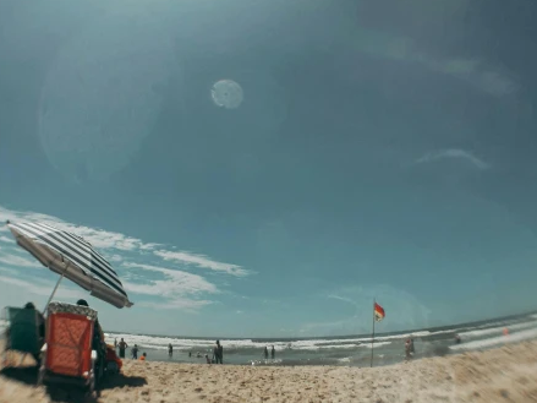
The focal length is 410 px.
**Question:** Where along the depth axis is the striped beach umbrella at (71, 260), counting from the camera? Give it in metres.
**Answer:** About 4.308 metres.

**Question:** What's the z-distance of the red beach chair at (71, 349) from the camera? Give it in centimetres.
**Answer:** About 397.3 centimetres.

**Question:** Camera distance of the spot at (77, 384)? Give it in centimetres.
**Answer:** About 398.9 centimetres.

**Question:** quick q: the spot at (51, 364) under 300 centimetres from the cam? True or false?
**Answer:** False.

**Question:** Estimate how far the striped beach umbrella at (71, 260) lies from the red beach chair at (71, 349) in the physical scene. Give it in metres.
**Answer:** About 0.907 metres.

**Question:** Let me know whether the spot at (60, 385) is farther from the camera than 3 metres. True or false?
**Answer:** True.

